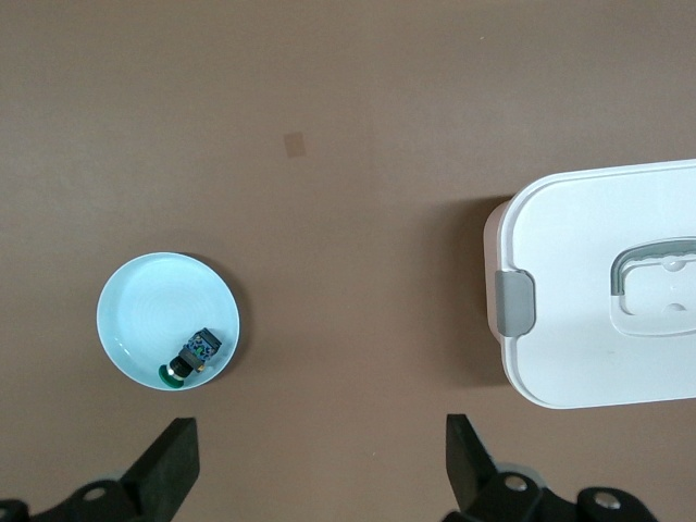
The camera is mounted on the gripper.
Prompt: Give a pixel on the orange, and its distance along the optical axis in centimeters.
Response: orange not found

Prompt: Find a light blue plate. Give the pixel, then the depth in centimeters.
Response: (153, 309), 55.9 centimetres

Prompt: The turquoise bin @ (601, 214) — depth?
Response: not visible

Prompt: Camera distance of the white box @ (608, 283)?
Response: 40.1 centimetres

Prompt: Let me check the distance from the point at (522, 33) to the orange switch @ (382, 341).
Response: not found

